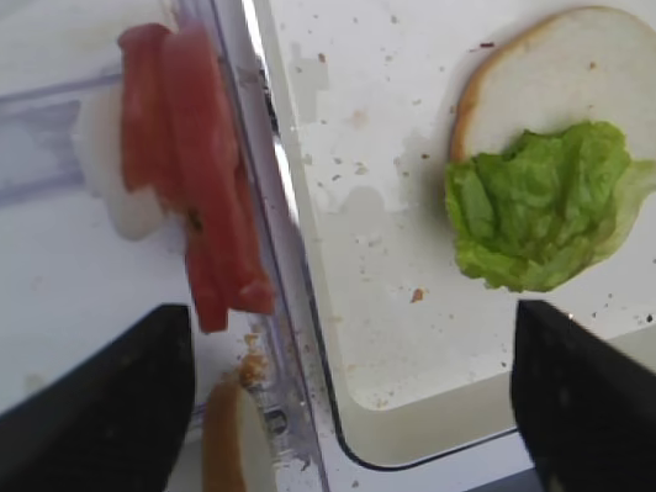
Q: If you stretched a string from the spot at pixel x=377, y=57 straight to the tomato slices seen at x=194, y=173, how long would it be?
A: 9.4 centimeters.
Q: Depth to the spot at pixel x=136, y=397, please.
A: 9.5 centimeters.
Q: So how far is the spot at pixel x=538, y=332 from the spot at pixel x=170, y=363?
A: 6.4 centimeters.
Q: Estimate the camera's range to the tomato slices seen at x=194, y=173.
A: 14.6 centimeters.
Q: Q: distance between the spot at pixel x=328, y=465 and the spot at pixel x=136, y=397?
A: 20.6 centimeters.
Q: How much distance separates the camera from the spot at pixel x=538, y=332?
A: 10.5 centimeters.
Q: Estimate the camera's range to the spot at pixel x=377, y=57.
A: 20.8 centimeters.
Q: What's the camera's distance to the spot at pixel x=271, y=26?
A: 19.6 centimeters.
